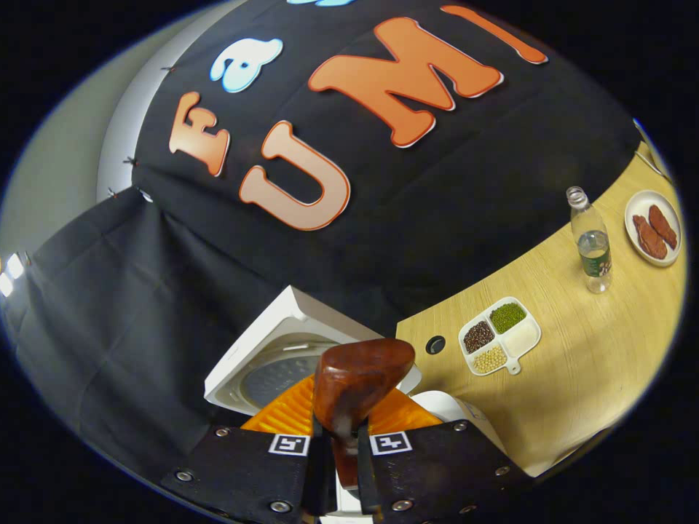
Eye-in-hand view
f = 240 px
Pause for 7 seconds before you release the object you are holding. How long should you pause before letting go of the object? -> 7 seconds
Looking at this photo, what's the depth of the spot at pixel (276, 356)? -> Its depth is about 20.9 centimetres.
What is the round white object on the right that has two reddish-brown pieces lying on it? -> A plate
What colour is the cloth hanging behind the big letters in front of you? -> Black
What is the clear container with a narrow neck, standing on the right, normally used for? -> It is normally used for holding drinks or other liquids.
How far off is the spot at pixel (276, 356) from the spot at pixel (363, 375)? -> Somewhere around 17.4 centimetres.
